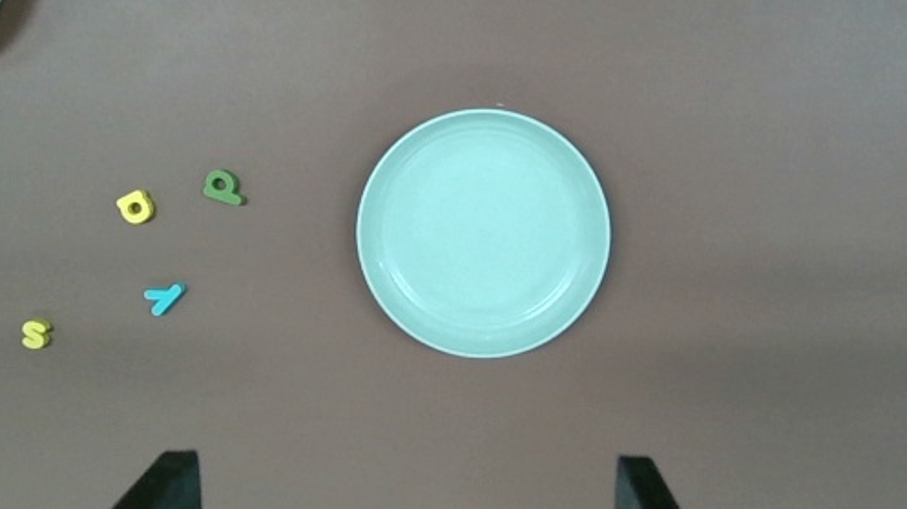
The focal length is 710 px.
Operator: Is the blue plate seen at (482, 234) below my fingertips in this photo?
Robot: no
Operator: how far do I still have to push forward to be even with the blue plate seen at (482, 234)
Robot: 41.2 centimetres
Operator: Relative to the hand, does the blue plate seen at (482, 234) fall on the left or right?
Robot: right
